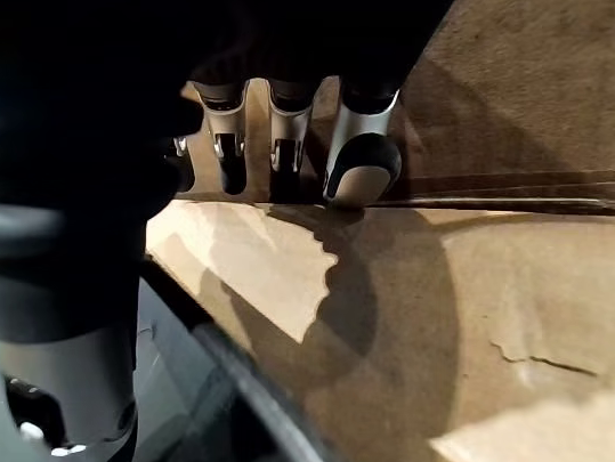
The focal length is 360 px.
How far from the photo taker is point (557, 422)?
0.271ft

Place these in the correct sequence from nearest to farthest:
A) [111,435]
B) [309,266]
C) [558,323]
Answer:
[111,435], [558,323], [309,266]

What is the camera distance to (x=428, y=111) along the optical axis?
0.13 m

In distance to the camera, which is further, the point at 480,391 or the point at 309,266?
the point at 309,266

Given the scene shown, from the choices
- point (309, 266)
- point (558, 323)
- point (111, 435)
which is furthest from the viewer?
point (309, 266)

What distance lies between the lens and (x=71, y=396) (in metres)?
0.06

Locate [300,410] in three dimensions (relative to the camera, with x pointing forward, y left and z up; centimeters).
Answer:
(8.8, 0.2, -4.4)

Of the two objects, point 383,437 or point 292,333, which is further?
point 292,333

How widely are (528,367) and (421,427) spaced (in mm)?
30

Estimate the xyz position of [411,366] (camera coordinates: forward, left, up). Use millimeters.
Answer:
(99, -28, -37)

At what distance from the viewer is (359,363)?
0.337 ft

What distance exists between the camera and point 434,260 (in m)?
0.12

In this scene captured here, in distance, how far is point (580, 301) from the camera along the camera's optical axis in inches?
4.05

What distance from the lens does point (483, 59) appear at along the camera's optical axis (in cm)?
11.7

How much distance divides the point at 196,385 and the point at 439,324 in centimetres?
7.2

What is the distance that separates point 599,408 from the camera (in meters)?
0.08

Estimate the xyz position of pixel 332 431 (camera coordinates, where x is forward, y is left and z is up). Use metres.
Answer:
(0.090, -0.006, -0.051)

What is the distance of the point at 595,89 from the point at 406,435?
0.11 m

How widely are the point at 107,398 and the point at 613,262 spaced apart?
133mm

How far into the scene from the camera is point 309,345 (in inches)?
4.33

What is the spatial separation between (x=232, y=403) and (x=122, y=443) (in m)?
0.03

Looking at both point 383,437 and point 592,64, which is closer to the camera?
point 383,437

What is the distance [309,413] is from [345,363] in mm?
18
